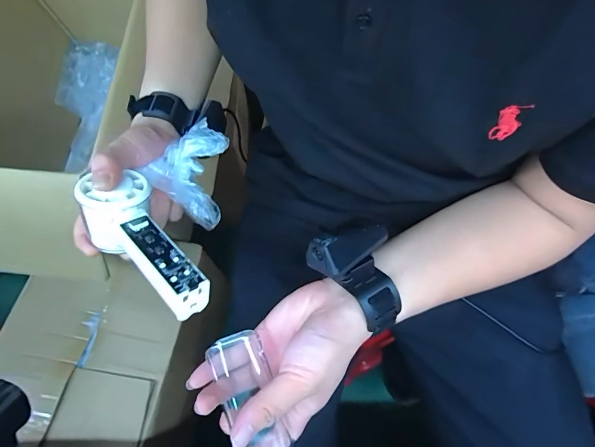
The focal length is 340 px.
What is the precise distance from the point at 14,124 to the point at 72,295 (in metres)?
0.45

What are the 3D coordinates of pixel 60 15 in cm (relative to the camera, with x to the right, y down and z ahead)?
(-51.4, -45.0, 74.3)

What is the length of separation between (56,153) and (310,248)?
40.33 inches

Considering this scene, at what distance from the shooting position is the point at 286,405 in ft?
0.77

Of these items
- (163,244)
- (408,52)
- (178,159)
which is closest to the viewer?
(408,52)

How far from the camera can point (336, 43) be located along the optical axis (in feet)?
0.80

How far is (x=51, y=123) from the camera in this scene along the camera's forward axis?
3.131ft

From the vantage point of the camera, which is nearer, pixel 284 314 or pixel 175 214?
pixel 284 314

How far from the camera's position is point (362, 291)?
0.27 m

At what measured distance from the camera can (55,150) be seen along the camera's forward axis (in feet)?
3.21

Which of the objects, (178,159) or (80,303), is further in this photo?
(80,303)

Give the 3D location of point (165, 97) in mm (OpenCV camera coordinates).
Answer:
(-141, -135, 366)

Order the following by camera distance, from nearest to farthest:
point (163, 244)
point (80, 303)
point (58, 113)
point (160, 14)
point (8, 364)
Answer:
point (163, 244) < point (160, 14) < point (8, 364) < point (80, 303) < point (58, 113)

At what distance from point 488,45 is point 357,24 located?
82 mm

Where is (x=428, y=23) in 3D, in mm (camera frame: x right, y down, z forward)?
(77, -118, 203)

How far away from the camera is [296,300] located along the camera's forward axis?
0.28 meters

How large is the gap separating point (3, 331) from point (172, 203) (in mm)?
623

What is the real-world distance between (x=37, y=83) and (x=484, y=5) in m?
1.09

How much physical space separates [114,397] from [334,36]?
2.693ft

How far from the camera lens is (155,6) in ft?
1.31

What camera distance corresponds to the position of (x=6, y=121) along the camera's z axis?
2.659ft

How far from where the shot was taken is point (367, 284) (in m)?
0.27

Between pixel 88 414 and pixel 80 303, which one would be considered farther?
pixel 80 303
